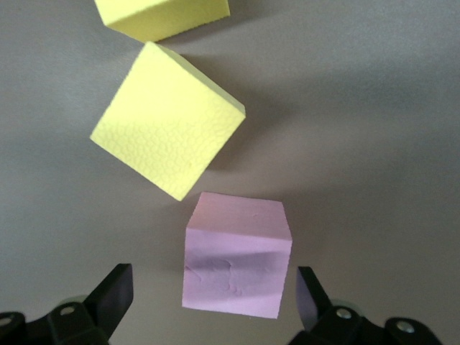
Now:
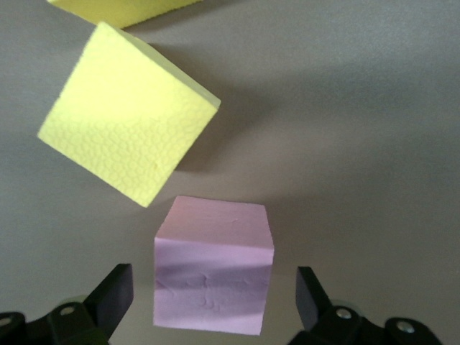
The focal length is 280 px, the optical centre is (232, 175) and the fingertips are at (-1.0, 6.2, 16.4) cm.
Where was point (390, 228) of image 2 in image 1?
[400, 226]
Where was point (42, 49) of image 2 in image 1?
[85, 60]
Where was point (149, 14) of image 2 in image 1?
[182, 29]
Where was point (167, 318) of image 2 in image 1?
[194, 300]
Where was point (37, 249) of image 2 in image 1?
[75, 239]
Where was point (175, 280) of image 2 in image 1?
[202, 267]
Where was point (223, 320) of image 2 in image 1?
[245, 304]
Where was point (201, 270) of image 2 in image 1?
[226, 258]
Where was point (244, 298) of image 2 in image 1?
[264, 285]
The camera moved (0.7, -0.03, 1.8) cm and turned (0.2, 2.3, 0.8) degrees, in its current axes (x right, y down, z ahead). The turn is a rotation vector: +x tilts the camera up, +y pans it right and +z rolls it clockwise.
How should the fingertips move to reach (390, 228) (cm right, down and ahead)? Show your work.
Same point in image 1: (400, 226)
Lens distortion: small
Corrected for the turn = (400, 226) rotated by (-0.2, -2.3, -0.8) degrees = (386, 224)
Disparity in x = 386 − 390 = -4 px, too small to triangulate
Estimated depth ≈ 20.6 cm
Right of the camera ≈ 11.8 cm
Down from the camera ≈ 4.0 cm
From the fingertips = (right, down, depth) − fingertips = (11.8, 4.0, 20.6) − (-1.0, 6.2, 16.4) = (12.8, -2.2, 4.2) cm
Between the fingers? no
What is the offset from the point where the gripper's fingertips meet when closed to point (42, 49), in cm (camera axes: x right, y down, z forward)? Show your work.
Same point in image 1: (85, 60)
Lens distortion: small
Corrected for the turn = (85, 60) rotated by (-0.2, -2.3, -0.8) degrees = (69, 61)
Disparity in x = 69 − 42 = 27 px
Pixels from centre = 69 − 232 = -163 px
Depth = (focal length × move right − pixels from centre × move ahead) ÷ disparity = (280 × 0.7 − (-163) × 1.8) ÷ 27 = (196 − (-293.4)) ÷ 27 = 489.4 ÷ 27 = 18.1 cm
Right of the camera ≈ -12.5 cm
Down from the camera ≈ -8.2 cm
From the fingertips = (right, down, depth) − fingertips = (-12.5, -8.2, 18.1) − (-1.0, 6.2, 16.4) = (-11.5, -14.4, 1.7) cm
Between the fingers? no
